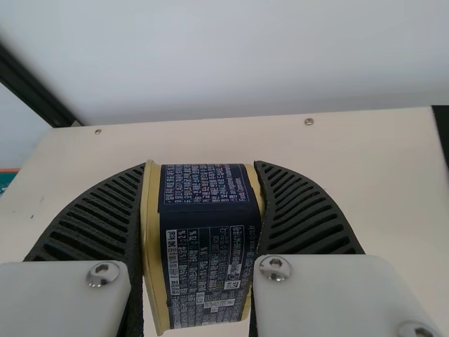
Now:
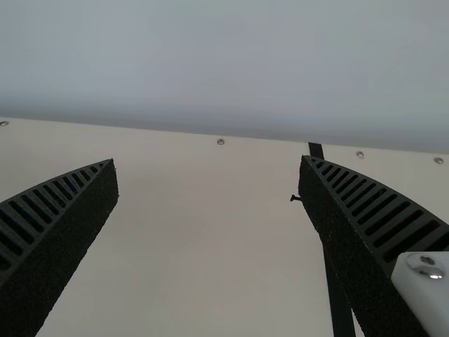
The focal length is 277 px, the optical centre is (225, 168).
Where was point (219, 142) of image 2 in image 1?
[306, 122]
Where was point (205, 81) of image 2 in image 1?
[282, 52]
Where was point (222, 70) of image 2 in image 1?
[301, 34]
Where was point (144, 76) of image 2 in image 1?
[212, 61]
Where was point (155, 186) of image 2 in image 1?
hidden
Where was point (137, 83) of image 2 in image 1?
[207, 70]
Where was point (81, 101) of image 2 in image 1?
[157, 98]
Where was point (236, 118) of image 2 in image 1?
[325, 88]
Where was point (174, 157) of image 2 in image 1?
[256, 149]
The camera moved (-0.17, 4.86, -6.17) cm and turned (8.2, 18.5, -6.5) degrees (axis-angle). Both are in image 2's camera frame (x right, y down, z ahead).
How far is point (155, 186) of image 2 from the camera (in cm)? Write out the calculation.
Match in image 1: hidden, so can't triangulate
Estimated depth ≈ 44.4 cm
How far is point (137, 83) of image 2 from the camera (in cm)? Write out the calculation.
Match in image 1: (207, 70)
Lens distortion: small
Corrected for the turn = (207, 70) rotated by (-8.2, -18.5, 6.5) degrees = (124, 101)
Parallax in y = 101 − 83 = 18 px
Pixels from centre = 101 − 168 = -67 px
Depth = (focal length × move down − pixels from centre × move ahead) / parallax = (277 × 4.86 − (-67) × (-6.17)) / 18 = (1346.22 − 413.39) / 18 = 932.83 / 18 = 51.8 cm
